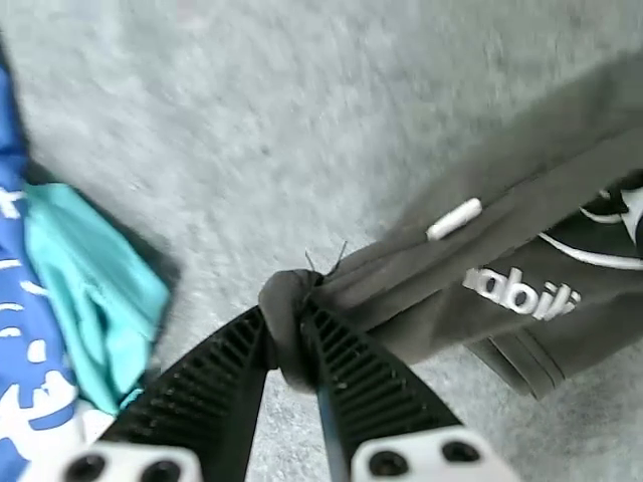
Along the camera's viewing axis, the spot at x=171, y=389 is 4 inches out.
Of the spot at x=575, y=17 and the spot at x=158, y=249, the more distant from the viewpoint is the spot at x=158, y=249.
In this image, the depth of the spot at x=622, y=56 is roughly 8 inches.
